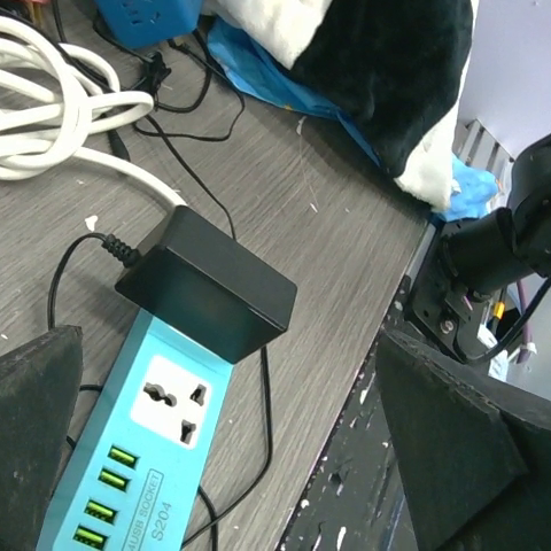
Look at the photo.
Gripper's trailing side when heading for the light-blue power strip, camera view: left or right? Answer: right
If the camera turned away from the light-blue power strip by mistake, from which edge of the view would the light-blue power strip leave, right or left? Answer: left
